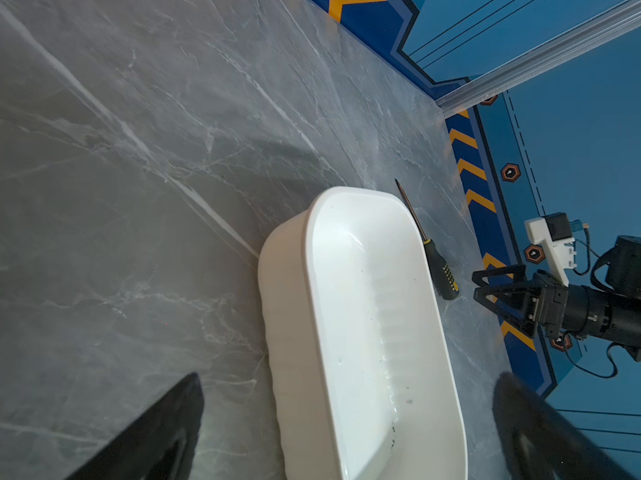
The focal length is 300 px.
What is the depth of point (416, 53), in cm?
59.6
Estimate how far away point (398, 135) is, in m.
0.49
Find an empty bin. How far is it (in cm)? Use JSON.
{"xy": [286, 254], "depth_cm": 18.4}
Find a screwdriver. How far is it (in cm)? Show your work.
Pixel: (441, 271)
Edge pixels: (402, 187), (452, 299)
Size in the image = √((452 − 402)² + (299 − 187)²) = 123 px
Actual size ≈ 17.6 cm
Distance from the camera = focal length × actual size / size in the image = 300 × 17.6 / 123 = 42.9 cm
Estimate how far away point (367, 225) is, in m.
0.30
